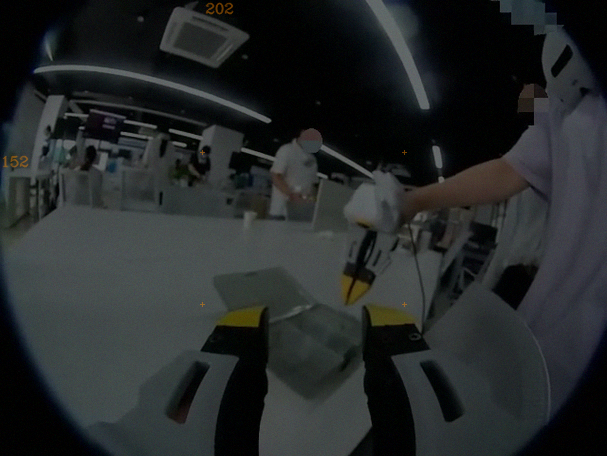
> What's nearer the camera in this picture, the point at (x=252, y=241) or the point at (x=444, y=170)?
point at (x=252, y=241)
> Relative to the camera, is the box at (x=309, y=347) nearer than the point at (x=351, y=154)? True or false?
true
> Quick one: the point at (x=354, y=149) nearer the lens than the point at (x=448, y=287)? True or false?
false
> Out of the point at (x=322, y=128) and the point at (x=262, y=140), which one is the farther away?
point at (x=262, y=140)
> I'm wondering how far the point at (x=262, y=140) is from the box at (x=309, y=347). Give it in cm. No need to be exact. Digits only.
607
